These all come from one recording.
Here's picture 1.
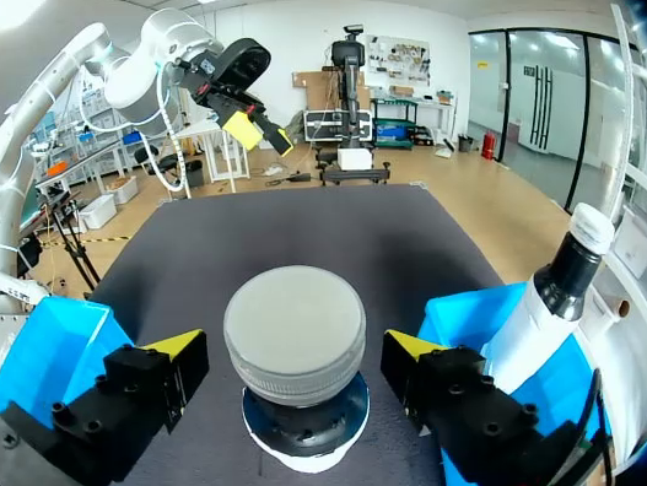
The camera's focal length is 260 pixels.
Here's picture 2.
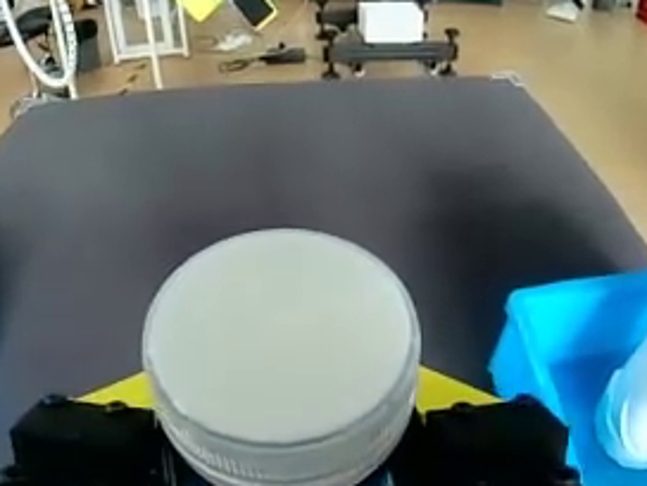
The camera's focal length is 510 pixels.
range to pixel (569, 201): 0.43 metres.
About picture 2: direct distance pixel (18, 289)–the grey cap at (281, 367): 0.37 metres.
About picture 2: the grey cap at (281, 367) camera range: 0.06 metres.
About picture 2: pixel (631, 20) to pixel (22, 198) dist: 4.30 metres.
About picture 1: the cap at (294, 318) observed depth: 0.07 metres.
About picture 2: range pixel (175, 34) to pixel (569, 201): 2.74 metres.
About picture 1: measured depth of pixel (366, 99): 3.03 metres.
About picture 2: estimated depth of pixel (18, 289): 0.35 metres.
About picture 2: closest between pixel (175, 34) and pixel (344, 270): Pixel (344, 270).
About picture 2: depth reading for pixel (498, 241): 0.40 metres.
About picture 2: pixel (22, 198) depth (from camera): 0.44 metres.
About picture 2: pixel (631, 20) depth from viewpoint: 3.22 metres.
